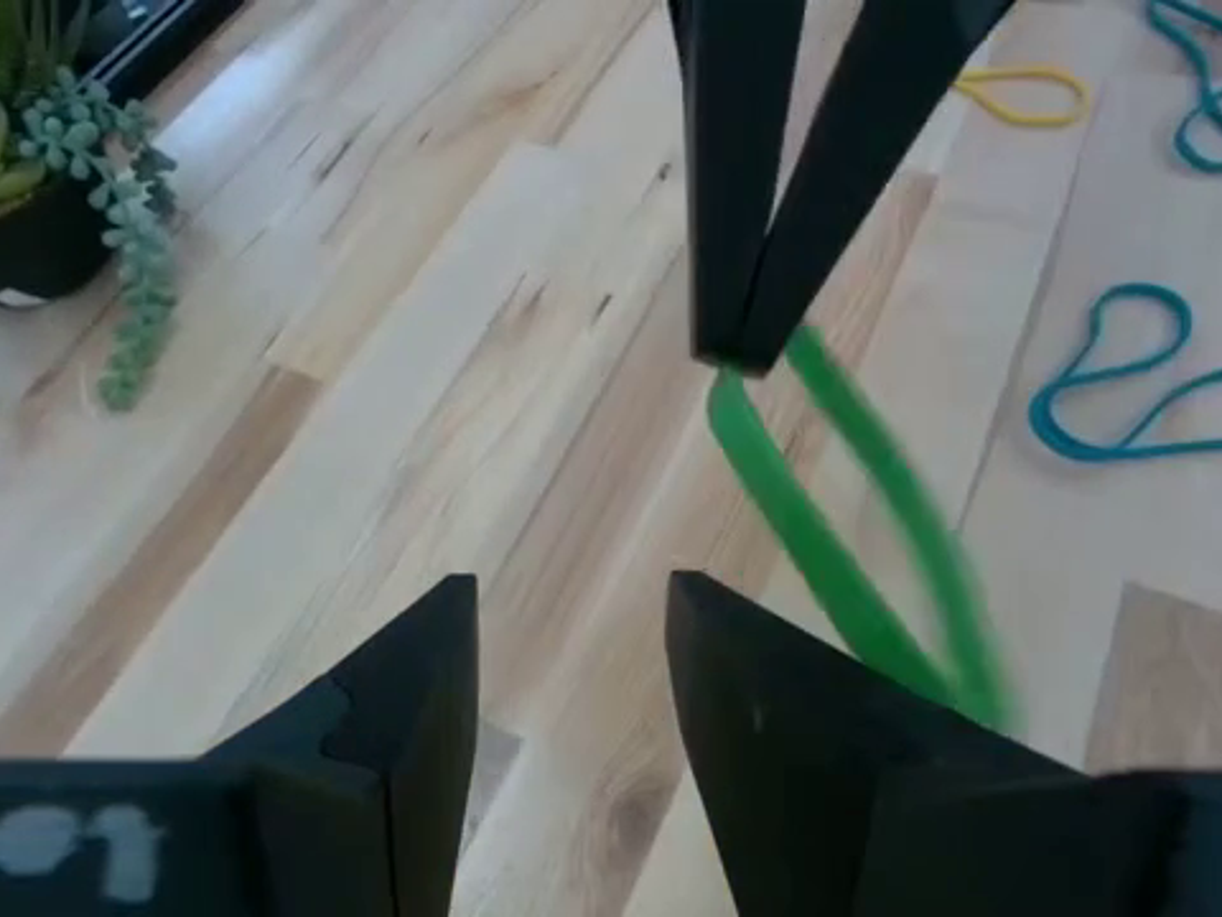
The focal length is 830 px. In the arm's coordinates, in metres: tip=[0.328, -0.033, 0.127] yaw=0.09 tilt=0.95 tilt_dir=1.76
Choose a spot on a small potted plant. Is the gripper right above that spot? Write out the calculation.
Small potted plant: pixel (16, 192)
Where the gripper would land: (615, 818)
Error right in the image ~ -0.216 m
Error up in the image ~ 0.227 m
Image right, in the arm's axes = (cos(yaw), sin(yaw)) = (cos(0.09), sin(0.09)) = (0.996, 0.090)
Image up, in the arm's axes = (-sin(yaw), cos(yaw)) = (-0.090, 0.996)
Move = error right * image right + error up * image up = -0.216 * (0.996, 0.090) + 0.227 * (-0.090, 0.996) = (-0.236, 0.207) m
Goal = tip + move = (0.328, -0.033) + (-0.236, 0.207) = (0.092, 0.174) m
Length of the move = sqrt((-0.236)**2 + 0.207**2) = 0.314 m
Lined up (within 0.02 m)? 0.314 >= 0.02, so no
